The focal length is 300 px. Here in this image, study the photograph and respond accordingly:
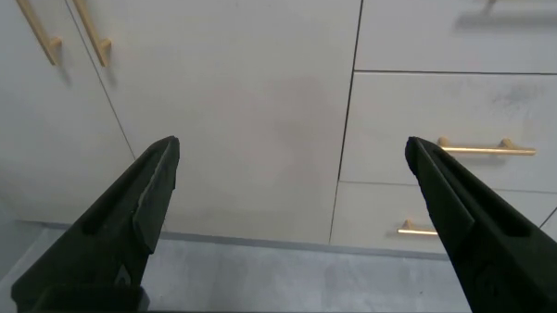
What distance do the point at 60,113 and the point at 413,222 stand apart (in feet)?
2.196

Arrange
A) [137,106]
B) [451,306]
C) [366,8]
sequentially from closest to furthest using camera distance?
[366,8]
[137,106]
[451,306]

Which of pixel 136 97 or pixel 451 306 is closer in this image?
pixel 136 97

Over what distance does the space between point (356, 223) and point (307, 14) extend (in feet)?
1.345

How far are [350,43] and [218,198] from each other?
15.04 inches

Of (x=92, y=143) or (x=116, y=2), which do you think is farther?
(x=92, y=143)

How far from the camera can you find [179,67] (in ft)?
1.393

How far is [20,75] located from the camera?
461 millimetres

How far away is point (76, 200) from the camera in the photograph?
2.249 ft

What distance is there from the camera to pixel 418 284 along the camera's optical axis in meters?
0.700

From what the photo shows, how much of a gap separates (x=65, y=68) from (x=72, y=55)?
31mm

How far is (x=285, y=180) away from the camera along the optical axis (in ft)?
1.789

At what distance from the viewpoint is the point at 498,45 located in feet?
1.214

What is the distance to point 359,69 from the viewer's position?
400 mm

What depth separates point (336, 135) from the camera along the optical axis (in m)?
0.472

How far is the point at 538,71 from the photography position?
0.389 meters

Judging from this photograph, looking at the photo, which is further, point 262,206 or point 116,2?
point 262,206

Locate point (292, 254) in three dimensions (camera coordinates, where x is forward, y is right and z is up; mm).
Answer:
(754, 35, -242)

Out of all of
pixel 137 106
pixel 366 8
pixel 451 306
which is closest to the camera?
pixel 366 8

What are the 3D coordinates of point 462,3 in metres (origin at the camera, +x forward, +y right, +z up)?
(0.341, 0.208, 0.173)

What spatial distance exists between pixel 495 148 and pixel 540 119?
68mm

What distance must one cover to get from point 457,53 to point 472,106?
90 millimetres

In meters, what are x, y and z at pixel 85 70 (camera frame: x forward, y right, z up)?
(0.445, -0.289, 0.129)
